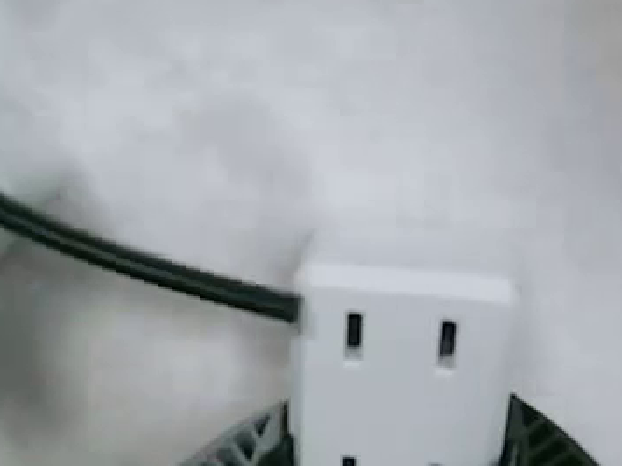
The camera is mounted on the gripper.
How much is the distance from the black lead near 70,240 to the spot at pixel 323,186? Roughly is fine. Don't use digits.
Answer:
Thirty-five millimetres
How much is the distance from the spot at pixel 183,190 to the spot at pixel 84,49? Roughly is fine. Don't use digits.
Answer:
Twenty-two millimetres
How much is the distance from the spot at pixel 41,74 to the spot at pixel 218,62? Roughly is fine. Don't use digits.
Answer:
Twenty-four millimetres
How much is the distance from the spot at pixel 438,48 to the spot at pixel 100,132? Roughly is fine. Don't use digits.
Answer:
Forty-seven millimetres
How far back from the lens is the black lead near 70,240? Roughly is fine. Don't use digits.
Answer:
One hundred ten millimetres
